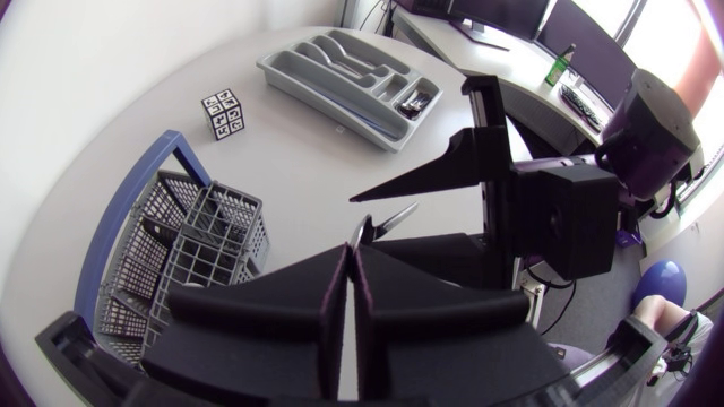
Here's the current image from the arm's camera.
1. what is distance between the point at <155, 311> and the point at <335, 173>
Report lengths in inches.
The distance is about 13.2 in.
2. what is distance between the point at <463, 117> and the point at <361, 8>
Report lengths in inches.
The distance is about 34.3 in.
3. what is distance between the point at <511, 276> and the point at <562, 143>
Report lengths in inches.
The distance is about 93.9 in.
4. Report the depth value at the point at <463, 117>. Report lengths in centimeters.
The camera is 59.5 cm from the point at <463, 117>.
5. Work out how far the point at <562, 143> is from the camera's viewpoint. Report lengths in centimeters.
The camera is 167.2 cm from the point at <562, 143>.
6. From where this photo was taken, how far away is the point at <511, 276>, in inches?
I'd say 4.9 in.
